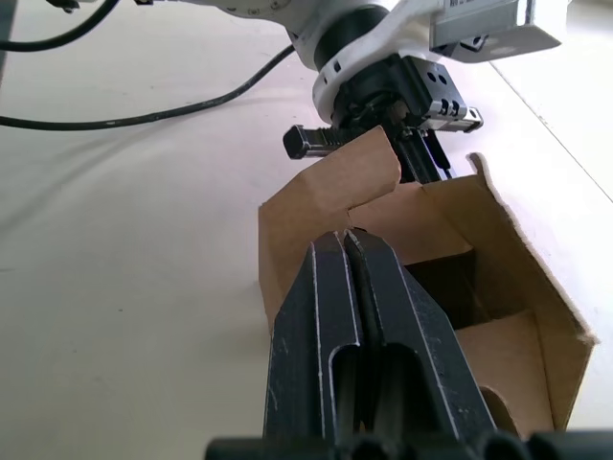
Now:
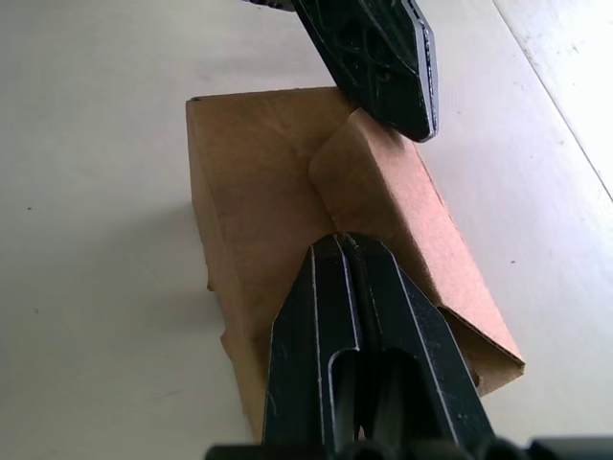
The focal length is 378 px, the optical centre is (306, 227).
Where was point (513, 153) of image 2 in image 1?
[540, 217]
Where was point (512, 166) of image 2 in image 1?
[541, 229]
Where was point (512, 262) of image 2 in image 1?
hidden
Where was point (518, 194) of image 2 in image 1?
[551, 255]
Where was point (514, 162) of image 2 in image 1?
[543, 225]
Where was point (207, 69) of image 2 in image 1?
[254, 179]
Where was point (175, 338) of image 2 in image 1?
[244, 421]
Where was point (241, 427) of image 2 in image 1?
out of view
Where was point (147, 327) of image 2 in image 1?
[219, 411]
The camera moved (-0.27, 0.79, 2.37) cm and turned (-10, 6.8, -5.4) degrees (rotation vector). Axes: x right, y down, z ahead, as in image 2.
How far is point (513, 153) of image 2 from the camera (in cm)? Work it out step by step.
Same point in image 1: (540, 217)
Lens distortion: small
Without the rotation = (540, 217) rotated by (10, -6.8, 5.4) degrees = (488, 172)
Disparity in x = 488 − 513 = -25 px
Pixels from centre = 488 − 306 = 182 px
Depth = (focal length × move right − pixels from centre × move ahead) / disparity = (378 × (-0.27) − 182 × 2.37) / (-25) = (-102.06 − 431.34) / (-25) = -533.4 / (-25) = 21.3 cm
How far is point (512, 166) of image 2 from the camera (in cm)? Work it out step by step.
Same point in image 1: (541, 229)
Lens distortion: small
Without the rotation = (541, 229) rotated by (10, -6.8, 5.4) degrees = (486, 183)
Disparity in x = 486 − 512 = -26 px
Pixels from centre = 486 − 306 = 180 px
Depth = (focal length × move right − pixels from centre × move ahead) / disparity = (378 × (-0.27) − 180 × 2.37) / (-26) = (-102.06 − 426.6) / (-26) = -528.66 / (-26) = 20.3 cm
